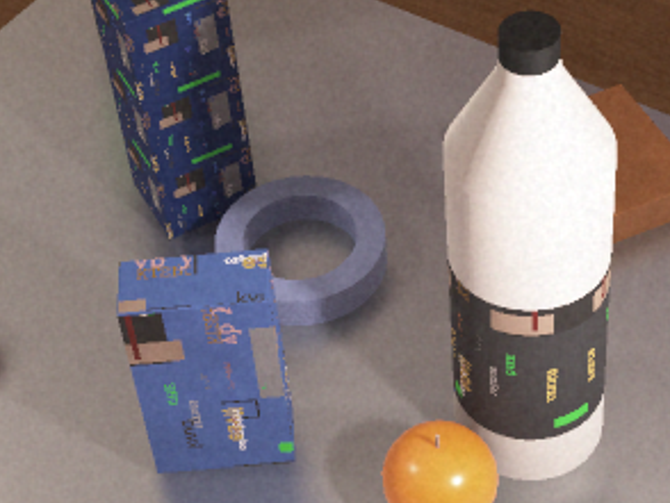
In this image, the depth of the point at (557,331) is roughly 94.8 cm.
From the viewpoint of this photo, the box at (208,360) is 99.2 cm away.
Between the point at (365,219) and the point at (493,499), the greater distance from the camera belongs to the point at (365,219).
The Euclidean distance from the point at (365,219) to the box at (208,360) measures 21.4 cm.
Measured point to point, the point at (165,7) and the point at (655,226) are 35.8 cm apart.
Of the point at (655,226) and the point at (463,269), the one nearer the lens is the point at (463,269).
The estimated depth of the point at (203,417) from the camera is 103.1 cm.
